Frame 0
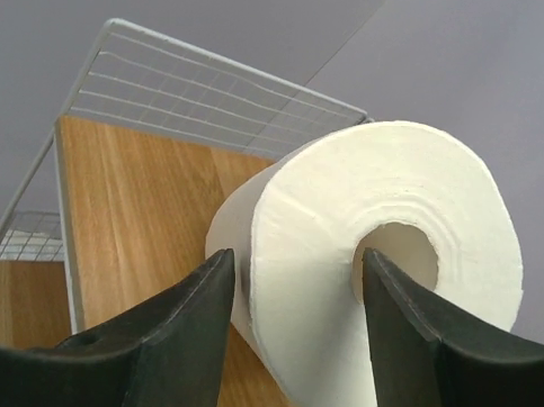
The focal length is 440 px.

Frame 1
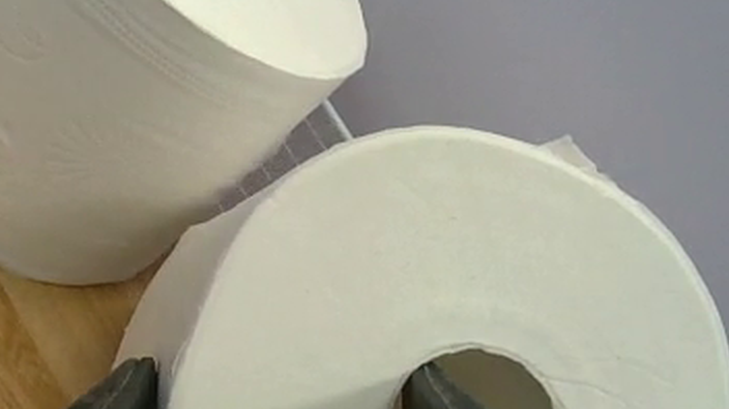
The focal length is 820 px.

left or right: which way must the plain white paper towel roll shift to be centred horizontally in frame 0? left
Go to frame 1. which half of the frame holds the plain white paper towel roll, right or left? left
